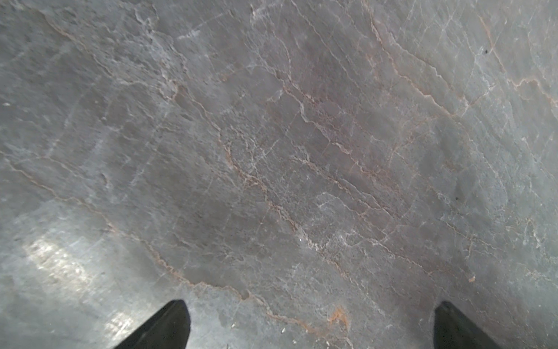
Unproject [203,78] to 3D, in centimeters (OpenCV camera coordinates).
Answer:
(-4.1, -5.0, 14.5)

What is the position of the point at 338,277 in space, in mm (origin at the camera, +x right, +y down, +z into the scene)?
(42, 67, 169)

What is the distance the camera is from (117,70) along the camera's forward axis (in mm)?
134

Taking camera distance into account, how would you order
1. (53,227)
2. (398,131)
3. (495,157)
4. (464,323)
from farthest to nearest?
(495,157), (398,131), (53,227), (464,323)

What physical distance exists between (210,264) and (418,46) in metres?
0.212

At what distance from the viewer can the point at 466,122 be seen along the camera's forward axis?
0.673 ft

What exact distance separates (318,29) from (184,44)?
3.31 inches

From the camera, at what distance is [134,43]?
5.34 inches

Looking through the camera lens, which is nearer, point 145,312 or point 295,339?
point 145,312

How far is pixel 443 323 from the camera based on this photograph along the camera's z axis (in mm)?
81

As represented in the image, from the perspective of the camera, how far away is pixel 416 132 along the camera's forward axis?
0.618 ft

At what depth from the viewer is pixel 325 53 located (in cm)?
16.5

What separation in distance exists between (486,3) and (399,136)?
0.524 ft

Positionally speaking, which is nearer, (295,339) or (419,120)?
(295,339)

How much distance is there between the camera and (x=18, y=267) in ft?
0.407

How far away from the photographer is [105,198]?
5.23 inches

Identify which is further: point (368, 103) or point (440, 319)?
point (368, 103)

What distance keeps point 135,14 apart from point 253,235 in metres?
0.125

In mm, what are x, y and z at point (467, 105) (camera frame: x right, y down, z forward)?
(168, -58, 205)

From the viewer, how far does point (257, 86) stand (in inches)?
6.02

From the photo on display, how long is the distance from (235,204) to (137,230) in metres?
0.049

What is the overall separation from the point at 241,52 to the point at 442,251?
0.212m

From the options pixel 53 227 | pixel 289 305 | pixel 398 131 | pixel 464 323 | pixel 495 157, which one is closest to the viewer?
pixel 464 323
